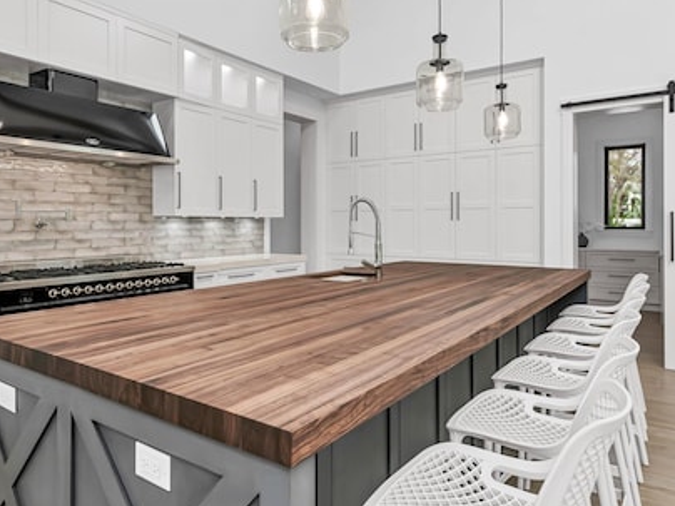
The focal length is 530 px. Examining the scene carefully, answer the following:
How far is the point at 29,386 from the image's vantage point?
1.33 metres

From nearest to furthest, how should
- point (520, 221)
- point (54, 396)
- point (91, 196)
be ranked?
point (54, 396), point (91, 196), point (520, 221)

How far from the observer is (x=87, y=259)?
3.89 meters

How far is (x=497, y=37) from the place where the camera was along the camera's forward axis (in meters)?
5.20

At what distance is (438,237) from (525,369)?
3.73 m

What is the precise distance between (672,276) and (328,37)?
12.6ft

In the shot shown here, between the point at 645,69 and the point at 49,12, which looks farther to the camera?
the point at 645,69

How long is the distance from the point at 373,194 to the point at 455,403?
13.7 ft

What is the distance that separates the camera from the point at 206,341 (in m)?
1.36

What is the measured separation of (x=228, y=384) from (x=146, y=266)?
9.98ft

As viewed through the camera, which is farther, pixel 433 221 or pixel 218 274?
pixel 433 221

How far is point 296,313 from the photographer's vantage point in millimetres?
1812

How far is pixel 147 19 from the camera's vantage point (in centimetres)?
390

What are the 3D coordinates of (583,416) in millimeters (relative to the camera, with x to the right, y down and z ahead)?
(562, 372, 1279)

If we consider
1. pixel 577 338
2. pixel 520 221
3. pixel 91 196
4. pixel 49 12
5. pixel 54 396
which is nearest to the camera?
pixel 54 396

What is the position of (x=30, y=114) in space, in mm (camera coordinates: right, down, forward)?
(-1846, -833, 3012)

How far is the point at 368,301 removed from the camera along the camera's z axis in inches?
83.2

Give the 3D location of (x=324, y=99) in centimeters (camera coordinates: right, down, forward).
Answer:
(-16, -192, 646)

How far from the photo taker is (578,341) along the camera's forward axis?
8.85 feet

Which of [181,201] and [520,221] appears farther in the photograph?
[520,221]

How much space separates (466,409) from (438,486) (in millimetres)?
545

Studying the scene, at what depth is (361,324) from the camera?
1.63 meters

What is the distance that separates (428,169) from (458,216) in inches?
24.3
